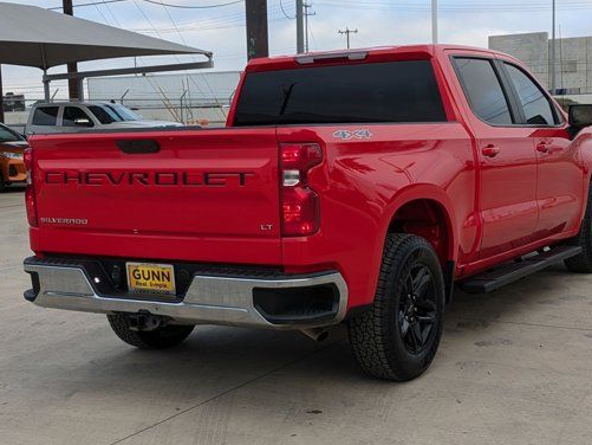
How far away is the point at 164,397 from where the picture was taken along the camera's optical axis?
4.60 meters

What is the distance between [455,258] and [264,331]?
159 cm

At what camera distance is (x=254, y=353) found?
5.38m

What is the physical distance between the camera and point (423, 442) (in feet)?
12.5

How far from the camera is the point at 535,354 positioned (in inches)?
201

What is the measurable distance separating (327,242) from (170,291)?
0.91 metres

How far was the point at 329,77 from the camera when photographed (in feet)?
18.5

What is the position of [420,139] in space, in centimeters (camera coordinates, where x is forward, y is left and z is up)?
(463, -71, 48)

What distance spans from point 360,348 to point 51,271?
180cm

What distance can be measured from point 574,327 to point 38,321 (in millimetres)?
4120

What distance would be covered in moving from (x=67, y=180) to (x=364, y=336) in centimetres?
188

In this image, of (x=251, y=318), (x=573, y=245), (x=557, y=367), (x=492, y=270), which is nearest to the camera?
(x=251, y=318)

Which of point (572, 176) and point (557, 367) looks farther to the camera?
point (572, 176)

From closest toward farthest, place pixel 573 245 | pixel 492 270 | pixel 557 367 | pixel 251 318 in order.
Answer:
pixel 251 318
pixel 557 367
pixel 492 270
pixel 573 245

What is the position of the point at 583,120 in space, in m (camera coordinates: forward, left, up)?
(6.55, -2.33, 0.83)

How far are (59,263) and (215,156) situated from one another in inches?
48.0

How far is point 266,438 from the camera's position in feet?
12.9

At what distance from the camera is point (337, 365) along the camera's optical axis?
16.6ft

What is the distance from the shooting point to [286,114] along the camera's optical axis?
19.1 ft

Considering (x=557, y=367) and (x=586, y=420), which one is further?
(x=557, y=367)

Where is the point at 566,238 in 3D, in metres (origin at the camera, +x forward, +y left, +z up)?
(6.92, -2.32, -0.14)

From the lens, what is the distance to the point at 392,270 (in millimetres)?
4360
